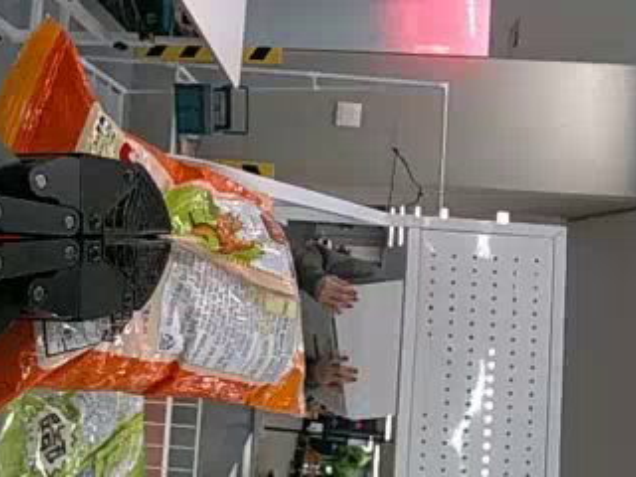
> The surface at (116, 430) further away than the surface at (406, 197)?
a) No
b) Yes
a
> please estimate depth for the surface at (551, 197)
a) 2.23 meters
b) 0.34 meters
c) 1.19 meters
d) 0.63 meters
a
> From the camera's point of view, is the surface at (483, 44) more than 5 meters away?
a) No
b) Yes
a
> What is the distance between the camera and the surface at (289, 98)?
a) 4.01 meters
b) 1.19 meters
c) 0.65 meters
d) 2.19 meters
d
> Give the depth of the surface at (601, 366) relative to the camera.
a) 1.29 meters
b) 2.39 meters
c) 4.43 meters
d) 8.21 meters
b
